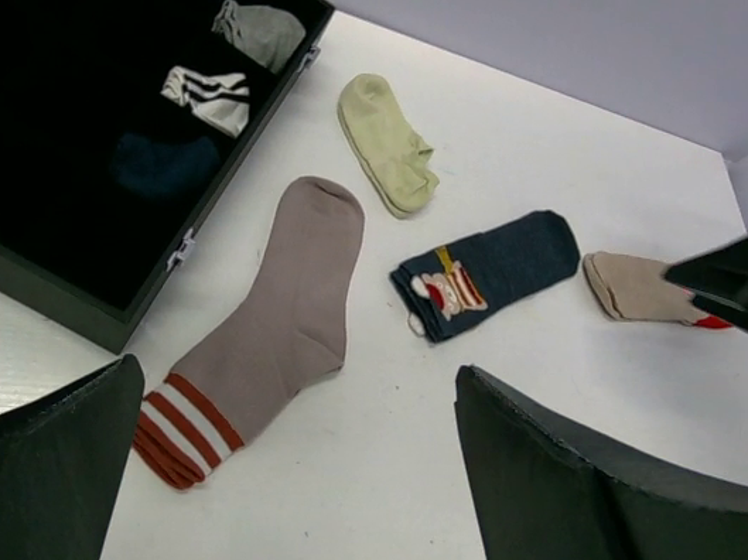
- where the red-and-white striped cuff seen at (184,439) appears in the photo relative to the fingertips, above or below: below
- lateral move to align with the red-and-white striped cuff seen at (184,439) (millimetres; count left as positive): 89
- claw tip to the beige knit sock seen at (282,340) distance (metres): 0.291
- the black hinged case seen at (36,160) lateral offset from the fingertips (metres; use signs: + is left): 0.190
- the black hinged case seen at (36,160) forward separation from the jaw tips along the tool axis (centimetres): 23.2
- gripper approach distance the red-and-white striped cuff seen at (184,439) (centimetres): 9.3
